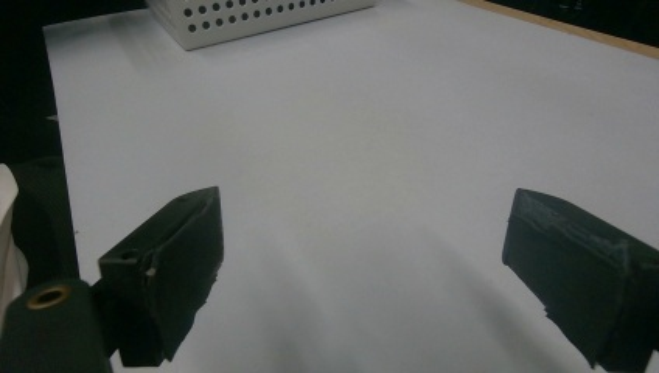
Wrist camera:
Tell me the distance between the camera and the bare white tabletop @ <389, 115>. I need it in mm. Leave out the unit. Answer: 273
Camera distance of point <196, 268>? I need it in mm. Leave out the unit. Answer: 76
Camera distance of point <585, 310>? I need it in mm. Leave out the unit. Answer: 71
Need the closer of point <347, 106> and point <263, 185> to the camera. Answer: point <263, 185>
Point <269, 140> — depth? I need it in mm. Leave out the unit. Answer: 252
